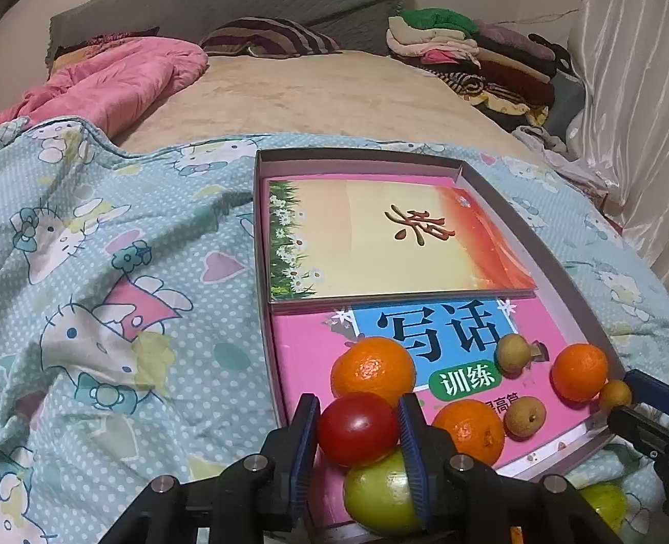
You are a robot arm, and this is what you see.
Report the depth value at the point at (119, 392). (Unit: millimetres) 135 millimetres.
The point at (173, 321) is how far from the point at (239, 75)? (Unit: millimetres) The distance is about 854 millimetres.
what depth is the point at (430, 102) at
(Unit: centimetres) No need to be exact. I'd say 67 centimetres.
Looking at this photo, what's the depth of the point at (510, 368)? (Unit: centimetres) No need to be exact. 16 centimetres, roughly.
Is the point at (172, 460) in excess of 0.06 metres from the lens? Yes
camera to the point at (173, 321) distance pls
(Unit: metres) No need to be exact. The camera is 0.15 metres from the point at (173, 321).
